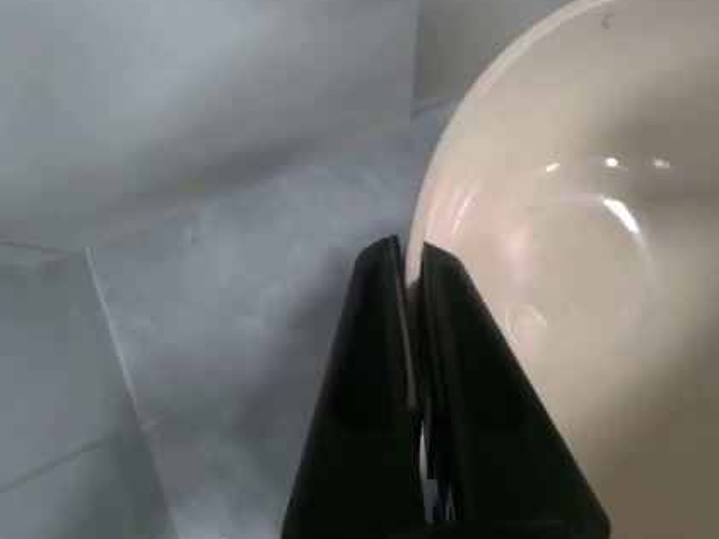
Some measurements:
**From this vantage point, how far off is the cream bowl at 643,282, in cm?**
Looks like 17.5 cm.

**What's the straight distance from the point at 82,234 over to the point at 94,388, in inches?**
The distance is about 7.4 in.

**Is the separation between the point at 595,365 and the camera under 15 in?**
yes

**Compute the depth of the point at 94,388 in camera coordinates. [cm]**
The camera is 64.1 cm from the point at 94,388.

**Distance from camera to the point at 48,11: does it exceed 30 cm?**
no

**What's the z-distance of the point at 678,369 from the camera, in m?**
Approximately 0.171 m.

